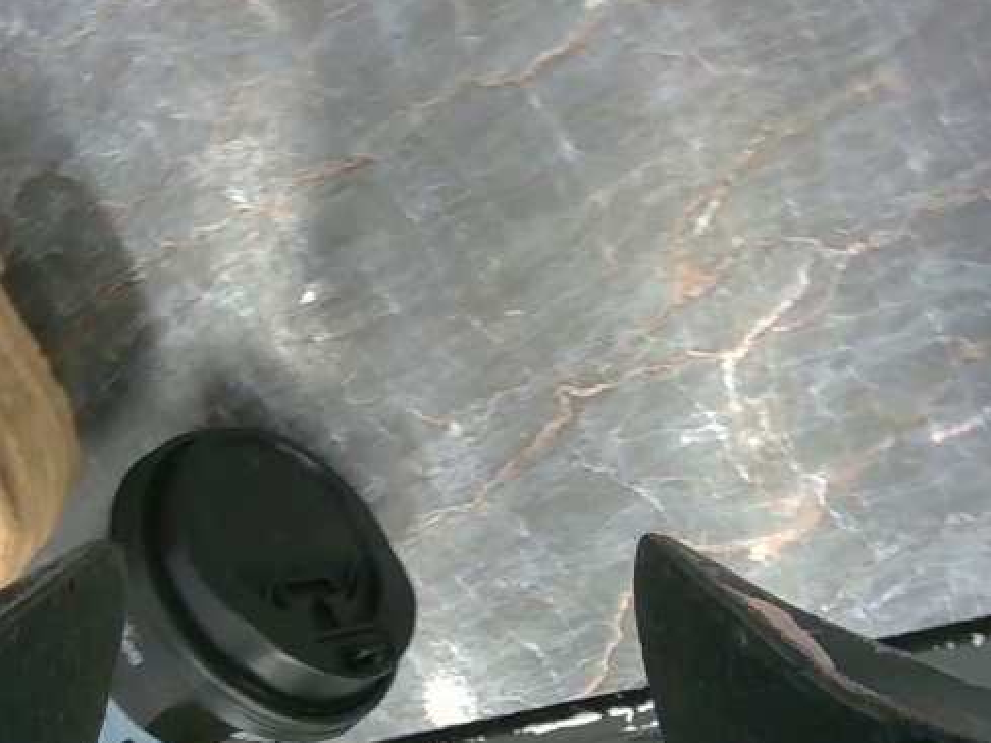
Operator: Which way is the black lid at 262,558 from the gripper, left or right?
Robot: Left.
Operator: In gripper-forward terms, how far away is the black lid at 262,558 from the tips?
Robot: Roughly 4 cm.
